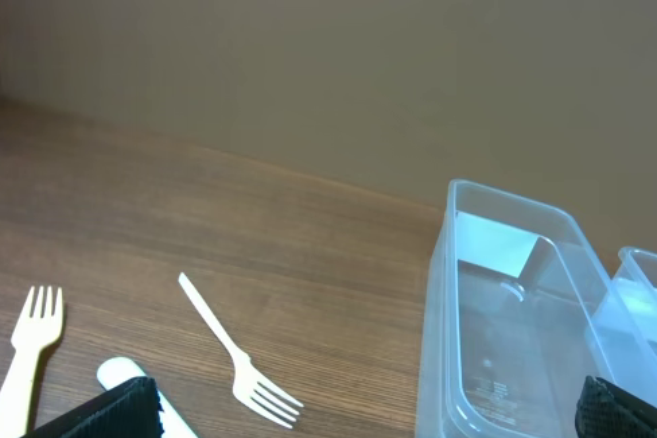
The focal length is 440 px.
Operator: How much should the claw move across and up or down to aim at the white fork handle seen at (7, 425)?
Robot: Left 7.6 inches; down 4.5 inches
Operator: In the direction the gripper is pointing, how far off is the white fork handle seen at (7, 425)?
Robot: Around 3.7 inches
